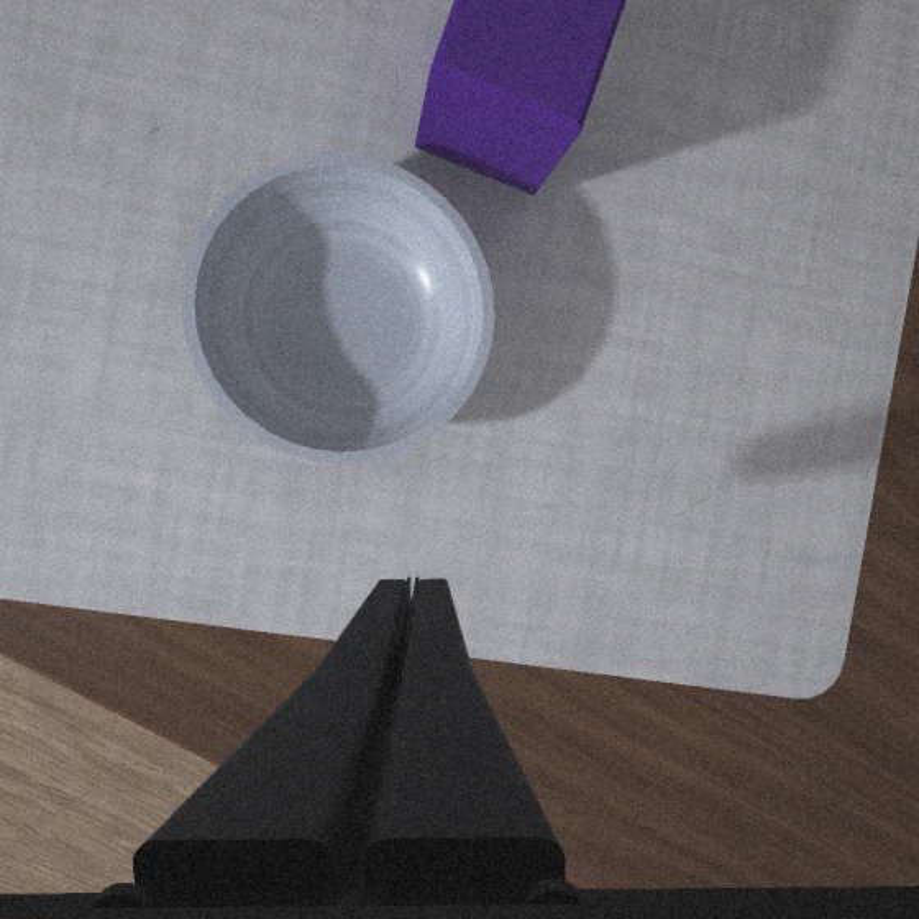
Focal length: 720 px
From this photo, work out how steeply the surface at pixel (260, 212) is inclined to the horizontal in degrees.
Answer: 60
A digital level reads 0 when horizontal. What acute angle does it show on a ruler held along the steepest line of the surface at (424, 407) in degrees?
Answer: 59
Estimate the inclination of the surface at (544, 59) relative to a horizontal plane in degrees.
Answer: 0
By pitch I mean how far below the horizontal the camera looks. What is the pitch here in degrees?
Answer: 82
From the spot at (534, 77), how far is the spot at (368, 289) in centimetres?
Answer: 7
